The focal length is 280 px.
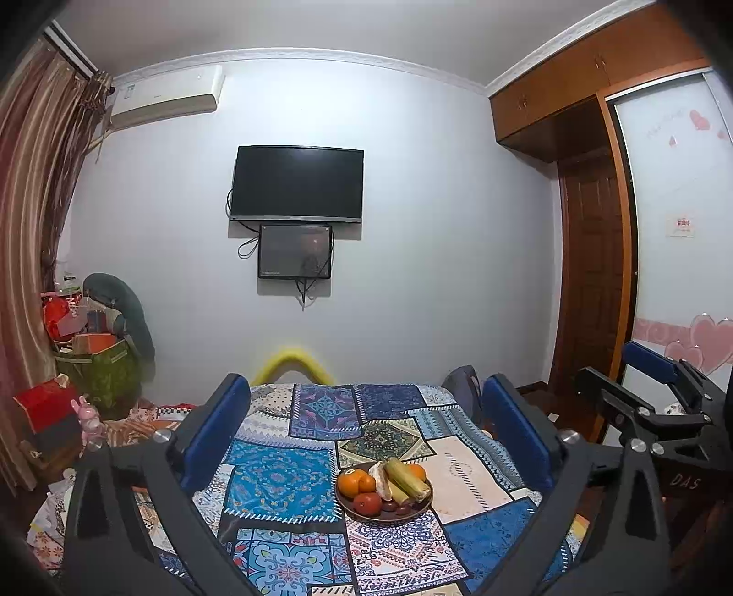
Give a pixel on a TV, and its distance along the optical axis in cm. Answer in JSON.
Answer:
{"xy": [296, 185], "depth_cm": 140.0}

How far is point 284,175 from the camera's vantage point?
137.9cm

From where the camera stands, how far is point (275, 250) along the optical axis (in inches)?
55.30

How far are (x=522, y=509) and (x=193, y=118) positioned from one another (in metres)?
2.246

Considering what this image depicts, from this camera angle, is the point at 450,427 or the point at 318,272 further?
the point at 318,272

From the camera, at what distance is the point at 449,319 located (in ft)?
5.822

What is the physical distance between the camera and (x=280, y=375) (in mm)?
1517

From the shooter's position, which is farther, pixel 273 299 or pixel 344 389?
pixel 273 299

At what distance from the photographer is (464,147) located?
1.698m

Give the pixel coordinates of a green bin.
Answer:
[98,371]

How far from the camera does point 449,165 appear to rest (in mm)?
1681

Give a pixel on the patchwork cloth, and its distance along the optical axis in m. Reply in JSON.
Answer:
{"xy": [283, 482], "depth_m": 0.469}

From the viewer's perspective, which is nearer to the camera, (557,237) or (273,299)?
(273,299)

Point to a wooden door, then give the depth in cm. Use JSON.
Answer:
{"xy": [591, 284], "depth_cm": 163.9}

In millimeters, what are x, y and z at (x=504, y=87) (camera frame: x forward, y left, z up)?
(1509, -1034, 1573)

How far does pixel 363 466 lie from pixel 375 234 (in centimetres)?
129.3

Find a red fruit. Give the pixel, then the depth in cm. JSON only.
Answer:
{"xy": [368, 502], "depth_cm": 39.0}

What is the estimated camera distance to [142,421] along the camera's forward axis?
74.4 cm

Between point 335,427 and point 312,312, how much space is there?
35.51 inches

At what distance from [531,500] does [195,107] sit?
2276mm

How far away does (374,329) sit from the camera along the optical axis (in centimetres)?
165.7

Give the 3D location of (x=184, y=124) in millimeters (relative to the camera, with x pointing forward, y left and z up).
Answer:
(1238, 1139, 1064)
